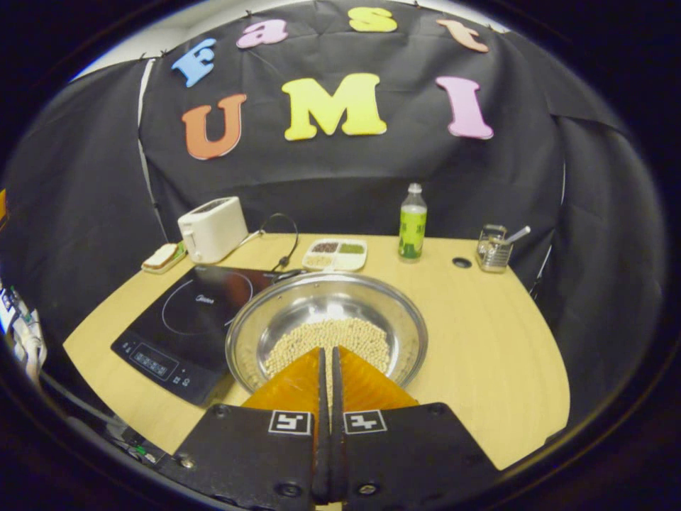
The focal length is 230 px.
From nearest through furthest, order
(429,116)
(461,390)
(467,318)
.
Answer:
1. (461,390)
2. (467,318)
3. (429,116)

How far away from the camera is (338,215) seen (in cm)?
83.0

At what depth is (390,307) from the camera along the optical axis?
0.35 meters

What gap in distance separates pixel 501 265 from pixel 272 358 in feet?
1.84

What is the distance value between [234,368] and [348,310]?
21.5 cm

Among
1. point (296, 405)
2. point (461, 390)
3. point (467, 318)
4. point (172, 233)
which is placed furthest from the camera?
point (172, 233)

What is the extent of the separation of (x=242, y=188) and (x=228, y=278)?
1.758 ft

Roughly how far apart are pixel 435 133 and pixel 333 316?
28.85 inches

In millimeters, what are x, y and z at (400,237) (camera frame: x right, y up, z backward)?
(151, 52, -557)

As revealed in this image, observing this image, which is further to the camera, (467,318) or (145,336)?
(467,318)

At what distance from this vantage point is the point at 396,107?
24.04 inches

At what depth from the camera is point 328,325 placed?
0.36 metres

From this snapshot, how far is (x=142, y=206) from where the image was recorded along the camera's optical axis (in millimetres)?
666

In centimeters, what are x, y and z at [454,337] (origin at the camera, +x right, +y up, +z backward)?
(19.7, -15.5, -33.1)

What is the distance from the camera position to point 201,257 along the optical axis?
56.1 cm

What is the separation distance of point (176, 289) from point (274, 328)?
0.800 ft

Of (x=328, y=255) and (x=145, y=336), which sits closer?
(x=145, y=336)

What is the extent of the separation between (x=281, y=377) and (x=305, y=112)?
0.86m

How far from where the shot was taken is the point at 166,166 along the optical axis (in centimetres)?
69.3

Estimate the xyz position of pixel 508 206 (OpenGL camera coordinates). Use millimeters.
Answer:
(653, 219, -685)

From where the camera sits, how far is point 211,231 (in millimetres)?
545

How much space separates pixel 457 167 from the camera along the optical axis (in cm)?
67.1

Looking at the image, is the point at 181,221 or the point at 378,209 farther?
the point at 378,209
